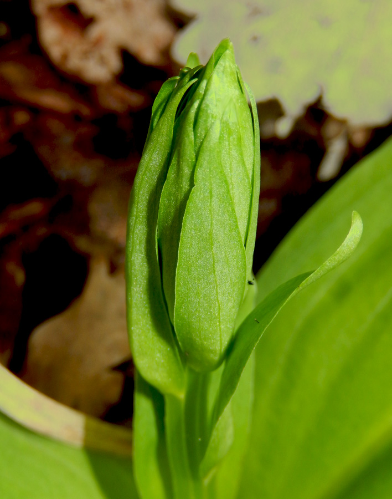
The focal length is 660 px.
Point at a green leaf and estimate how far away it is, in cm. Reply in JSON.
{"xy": [269, 313], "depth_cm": 6.8}
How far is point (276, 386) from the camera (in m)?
0.092
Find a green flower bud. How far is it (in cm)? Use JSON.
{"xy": [194, 216], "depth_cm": 6.4}
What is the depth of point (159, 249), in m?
0.071
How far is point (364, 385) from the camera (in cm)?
8.5
